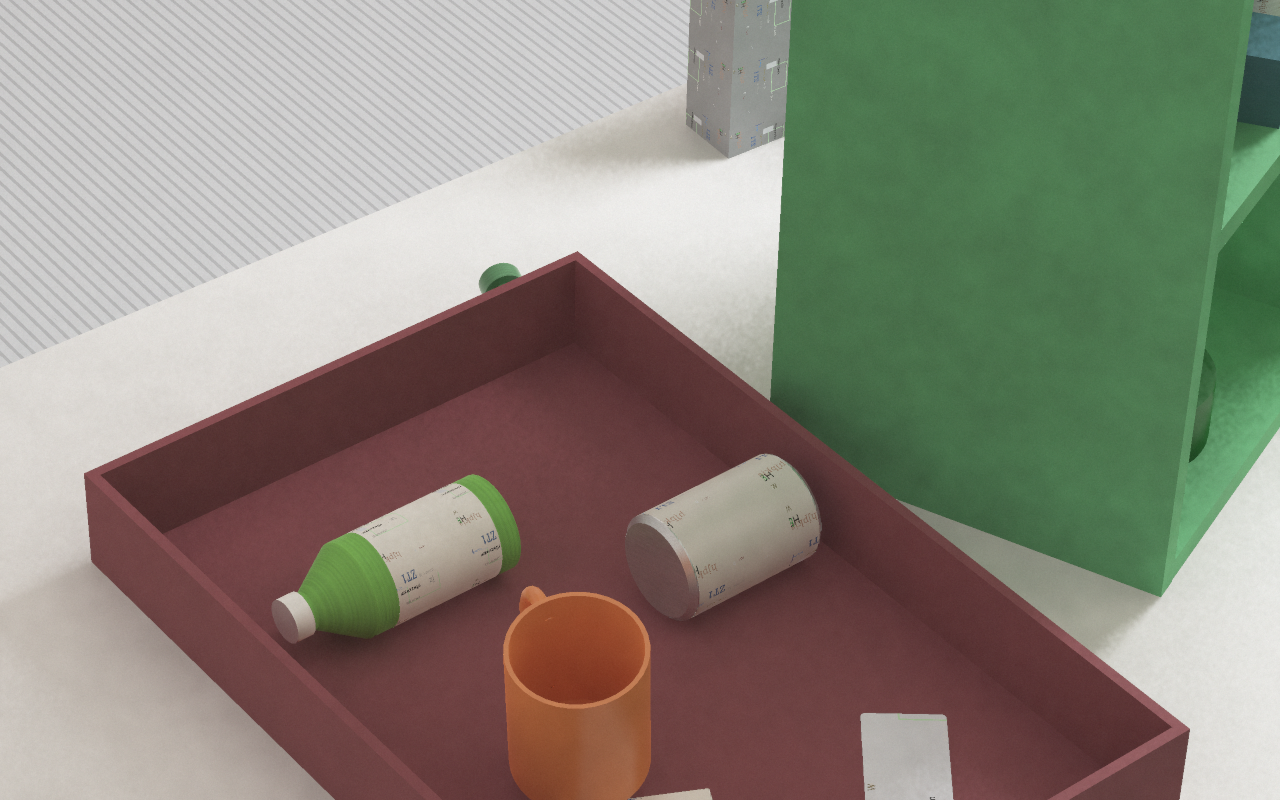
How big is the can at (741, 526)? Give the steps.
Physical size ≈ 12.7 cm
Edges: (635, 580), (811, 492)
Size in the image = sqrt((811 - 635)^2 + (580 - 492)^2) = 197 px
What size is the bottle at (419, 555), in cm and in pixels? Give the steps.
Physical size ≈ 16.8 cm
Edges: (276, 625), (510, 512)
Size in the image = sqrt((510 - 276)^2 + (625 - 512)^2) = 260 px
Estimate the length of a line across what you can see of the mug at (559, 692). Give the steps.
Physical size ≈ 8.5 cm
Edges: (505, 692), (650, 692)
Size in the image = 650 - 505 = 145 px
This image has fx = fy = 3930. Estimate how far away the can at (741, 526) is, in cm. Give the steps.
Depth = focal length * physical size / size in the image = 3930 * 12.7 / 197 = 253.4 cm
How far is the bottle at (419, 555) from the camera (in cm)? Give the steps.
Depth = focal length * physical size / size in the image = 3930 * 16.8 / 260 = 253.9 cm
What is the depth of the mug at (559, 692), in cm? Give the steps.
Depth = focal length * physical size / size in the image = 3930 * 8.5 / 145 = 230.4 cm
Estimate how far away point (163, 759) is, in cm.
242.2
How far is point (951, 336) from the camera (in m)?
2.53
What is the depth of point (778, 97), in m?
2.93
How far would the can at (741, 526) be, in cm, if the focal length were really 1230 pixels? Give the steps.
Depth = focal length * physical size / size in the image = 1230 * 12.7 / 197 = 79.3 cm
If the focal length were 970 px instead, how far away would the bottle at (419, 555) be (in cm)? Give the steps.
Depth = focal length * physical size / size in the image = 970 * 16.8 / 260 = 62.7 cm
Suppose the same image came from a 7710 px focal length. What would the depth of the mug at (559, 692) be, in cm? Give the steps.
Depth = focal length * physical size / size in the image = 7710 * 8.5 / 145 = 452.0 cm
